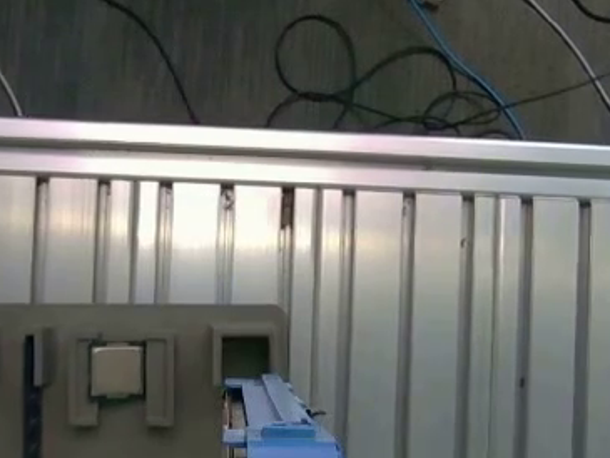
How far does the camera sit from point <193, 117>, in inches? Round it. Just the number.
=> 51
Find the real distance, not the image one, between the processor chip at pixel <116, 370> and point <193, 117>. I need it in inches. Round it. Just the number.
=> 37
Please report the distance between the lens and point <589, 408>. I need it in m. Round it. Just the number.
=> 0.45
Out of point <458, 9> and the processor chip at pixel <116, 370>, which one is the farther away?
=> point <458, 9>
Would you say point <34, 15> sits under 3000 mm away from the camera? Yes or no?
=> Yes.
